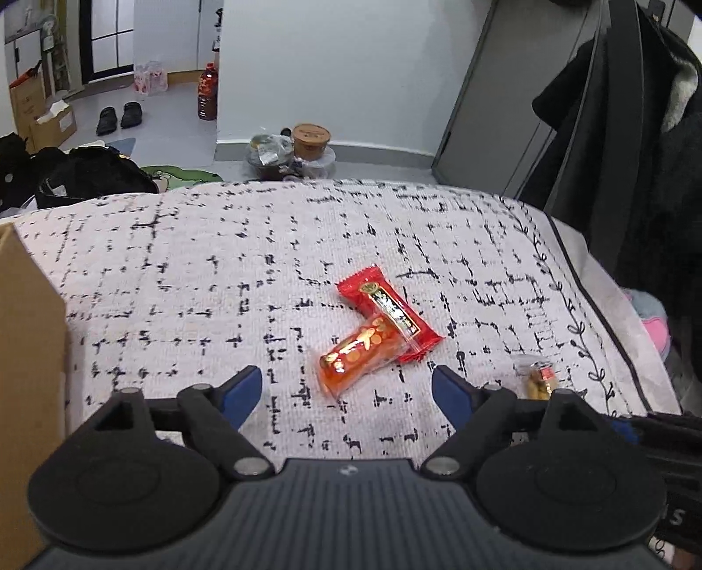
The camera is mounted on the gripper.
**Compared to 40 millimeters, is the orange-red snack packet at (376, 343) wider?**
No.

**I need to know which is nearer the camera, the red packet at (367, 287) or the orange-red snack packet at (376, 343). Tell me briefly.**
The orange-red snack packet sits closer.

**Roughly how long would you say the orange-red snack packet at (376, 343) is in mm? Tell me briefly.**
Around 54 millimeters long.

